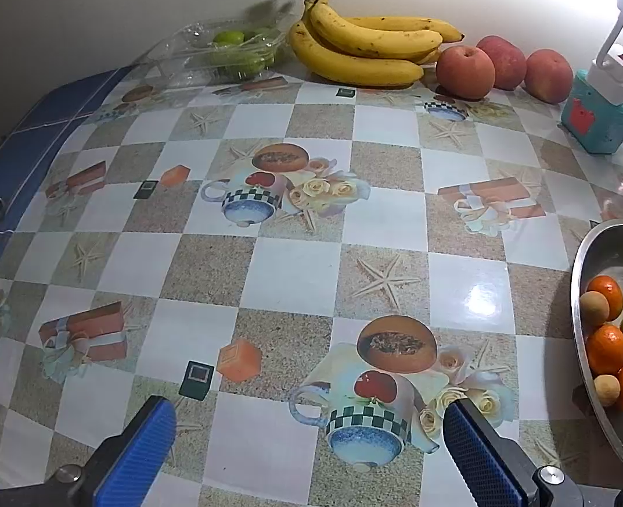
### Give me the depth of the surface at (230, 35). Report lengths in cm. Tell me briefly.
Relative to the camera, the surface at (230, 35) sits at a depth of 45.9 cm.

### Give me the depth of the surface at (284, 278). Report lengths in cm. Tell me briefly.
Relative to the camera, the surface at (284, 278) sits at a depth of 26.0 cm.

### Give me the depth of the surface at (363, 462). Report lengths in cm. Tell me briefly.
Relative to the camera, the surface at (363, 462) sits at a depth of 18.5 cm.

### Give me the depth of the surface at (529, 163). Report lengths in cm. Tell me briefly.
Relative to the camera, the surface at (529, 163) sits at a depth of 31.8 cm.

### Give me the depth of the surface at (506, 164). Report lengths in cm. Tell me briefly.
Relative to the camera, the surface at (506, 164) sits at a depth of 31.6 cm.

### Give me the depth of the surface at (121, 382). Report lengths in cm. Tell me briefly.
Relative to the camera, the surface at (121, 382) sits at a depth of 21.9 cm.

